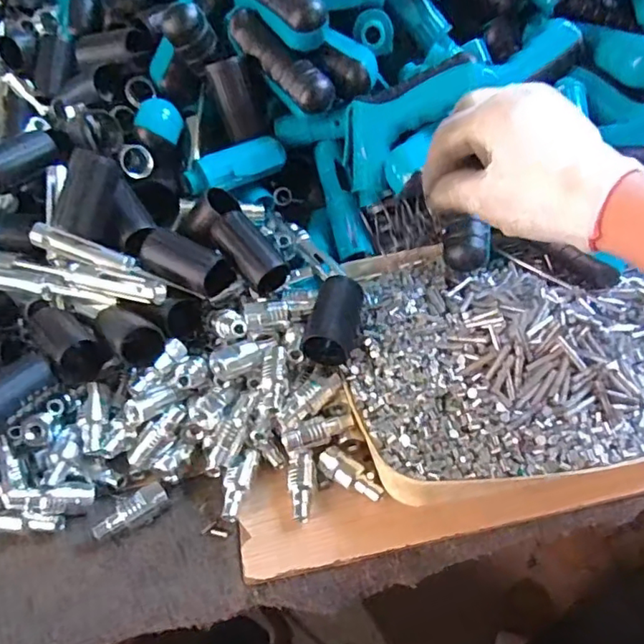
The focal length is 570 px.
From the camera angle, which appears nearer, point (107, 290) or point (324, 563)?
point (324, 563)

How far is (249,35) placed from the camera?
1.698 ft

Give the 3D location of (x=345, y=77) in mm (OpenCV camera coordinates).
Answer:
(23, -205, 513)

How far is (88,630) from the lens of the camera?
1.205 ft

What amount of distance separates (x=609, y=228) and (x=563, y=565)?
2.600 feet

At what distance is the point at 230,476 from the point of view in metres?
0.40

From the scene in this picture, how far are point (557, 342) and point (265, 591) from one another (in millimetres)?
257

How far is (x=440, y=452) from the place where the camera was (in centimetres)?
35.4

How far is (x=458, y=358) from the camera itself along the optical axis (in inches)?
15.48

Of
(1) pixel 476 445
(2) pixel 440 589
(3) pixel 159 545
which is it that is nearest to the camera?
(1) pixel 476 445

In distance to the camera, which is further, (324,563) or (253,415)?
(253,415)

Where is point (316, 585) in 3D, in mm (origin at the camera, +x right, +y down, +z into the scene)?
(-3, 178, 365)

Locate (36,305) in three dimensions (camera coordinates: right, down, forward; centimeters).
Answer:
(-22.5, -1.0, 47.9)

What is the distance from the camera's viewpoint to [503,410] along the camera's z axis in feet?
1.19

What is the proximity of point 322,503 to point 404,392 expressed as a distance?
0.326 ft

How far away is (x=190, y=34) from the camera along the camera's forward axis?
516 millimetres

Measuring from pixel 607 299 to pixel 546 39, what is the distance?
0.24m

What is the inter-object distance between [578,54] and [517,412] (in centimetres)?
35.5

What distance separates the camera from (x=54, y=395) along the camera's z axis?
1.395 ft

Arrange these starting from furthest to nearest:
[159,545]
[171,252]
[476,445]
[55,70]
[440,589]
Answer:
[440,589], [55,70], [171,252], [159,545], [476,445]

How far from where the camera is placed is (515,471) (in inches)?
13.54

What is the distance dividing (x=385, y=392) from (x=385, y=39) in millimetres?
319
